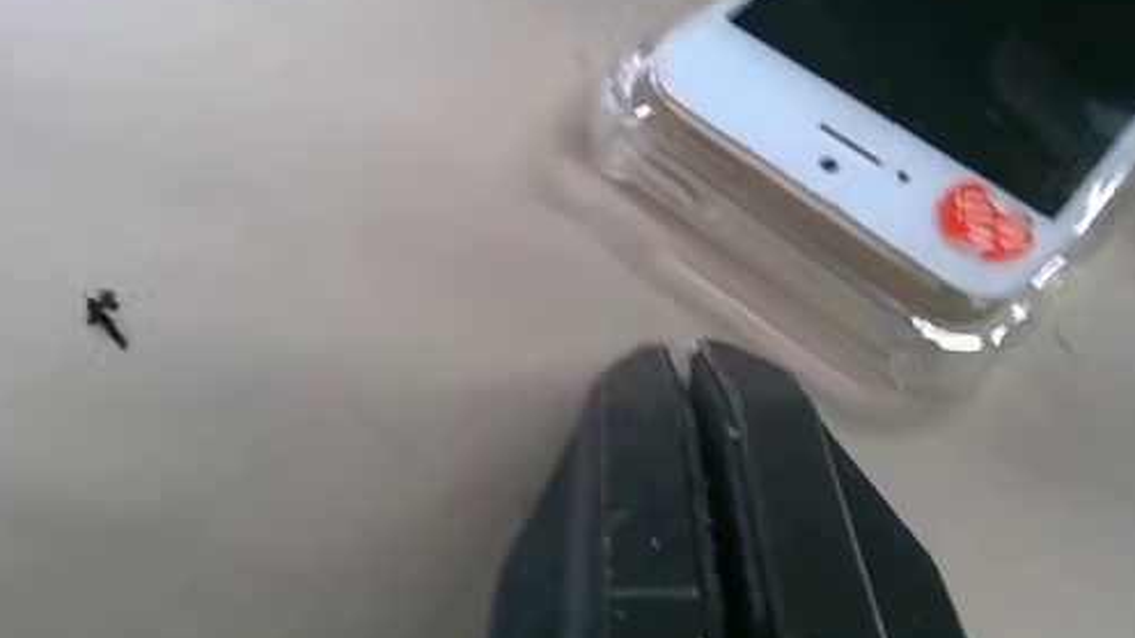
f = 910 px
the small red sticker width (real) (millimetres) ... 11
